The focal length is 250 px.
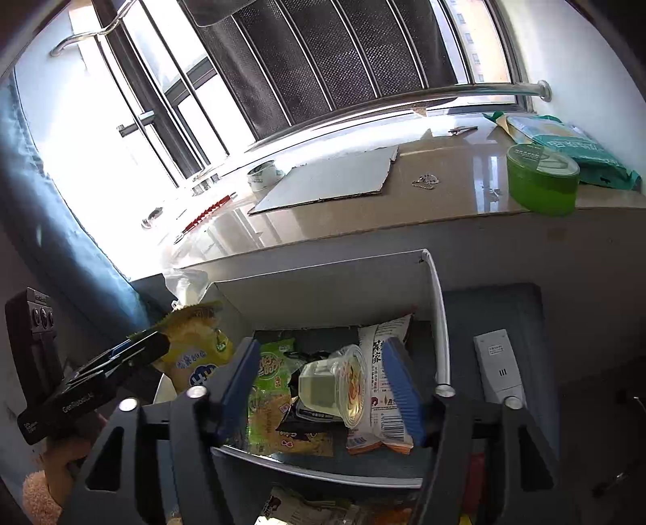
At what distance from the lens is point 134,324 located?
1.681ft

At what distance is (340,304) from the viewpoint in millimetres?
304

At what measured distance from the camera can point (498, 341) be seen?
22.2 cm

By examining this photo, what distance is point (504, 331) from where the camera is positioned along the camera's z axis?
0.23 metres

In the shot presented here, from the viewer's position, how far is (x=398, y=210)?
291mm

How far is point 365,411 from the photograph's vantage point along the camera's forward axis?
0.21 metres

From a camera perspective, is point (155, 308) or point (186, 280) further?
point (155, 308)

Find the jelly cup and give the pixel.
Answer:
(331, 388)

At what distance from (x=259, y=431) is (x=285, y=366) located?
0.09m

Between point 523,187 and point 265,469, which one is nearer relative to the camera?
point 523,187

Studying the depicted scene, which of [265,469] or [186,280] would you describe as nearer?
[265,469]

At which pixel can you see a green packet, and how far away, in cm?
[268,367], 31.9 cm

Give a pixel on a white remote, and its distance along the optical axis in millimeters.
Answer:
(499, 363), 204 millimeters

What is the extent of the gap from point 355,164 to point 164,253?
0.53m

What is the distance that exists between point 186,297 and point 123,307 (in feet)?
0.92

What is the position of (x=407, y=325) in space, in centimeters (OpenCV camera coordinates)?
(10.0, 5.2, 26.5)

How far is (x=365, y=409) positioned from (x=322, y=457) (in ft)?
0.28

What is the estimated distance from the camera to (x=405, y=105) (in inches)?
19.43

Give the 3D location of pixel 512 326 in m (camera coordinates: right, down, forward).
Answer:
(0.243, 0.059, 0.237)

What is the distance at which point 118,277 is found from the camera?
49.5 cm
